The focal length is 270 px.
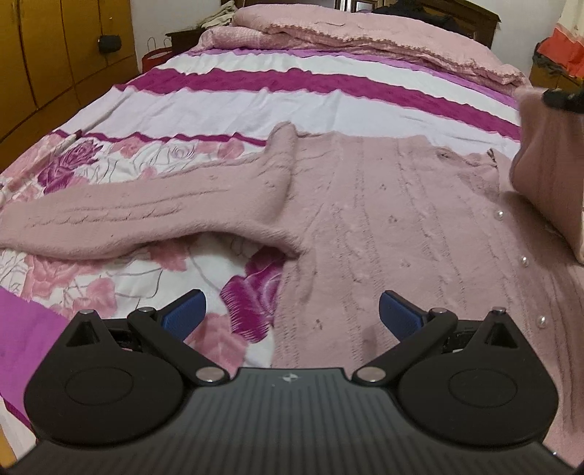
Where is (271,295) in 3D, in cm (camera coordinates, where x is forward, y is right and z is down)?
(19.2, -1.4, 4.7)

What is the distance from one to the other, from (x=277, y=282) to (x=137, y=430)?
16.4cm

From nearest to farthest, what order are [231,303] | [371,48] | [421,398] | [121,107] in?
[421,398] → [231,303] → [121,107] → [371,48]

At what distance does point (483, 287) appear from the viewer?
7.39 inches

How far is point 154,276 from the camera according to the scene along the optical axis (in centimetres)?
18.4

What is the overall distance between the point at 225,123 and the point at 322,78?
12.51 inches

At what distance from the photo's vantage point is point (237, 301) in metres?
0.176

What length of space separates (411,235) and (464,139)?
0.965 ft

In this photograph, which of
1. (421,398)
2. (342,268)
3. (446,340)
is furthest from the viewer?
(342,268)

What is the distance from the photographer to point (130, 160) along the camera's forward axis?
30.2 centimetres

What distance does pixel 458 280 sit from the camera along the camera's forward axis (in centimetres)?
19.4

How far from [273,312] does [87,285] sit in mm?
156

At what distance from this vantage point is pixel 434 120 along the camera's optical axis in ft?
1.394

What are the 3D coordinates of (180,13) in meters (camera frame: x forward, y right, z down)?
(1.607, -0.937, -1.809)

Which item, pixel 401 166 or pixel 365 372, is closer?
pixel 365 372

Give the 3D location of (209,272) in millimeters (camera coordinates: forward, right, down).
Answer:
(185, -58, 31)

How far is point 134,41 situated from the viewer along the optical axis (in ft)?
5.799

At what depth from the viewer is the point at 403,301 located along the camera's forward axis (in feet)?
0.373

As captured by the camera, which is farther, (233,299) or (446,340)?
(233,299)

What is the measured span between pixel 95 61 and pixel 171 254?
2.351 meters

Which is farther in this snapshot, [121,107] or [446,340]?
[121,107]

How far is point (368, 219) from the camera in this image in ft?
0.780

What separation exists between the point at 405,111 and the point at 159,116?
435mm
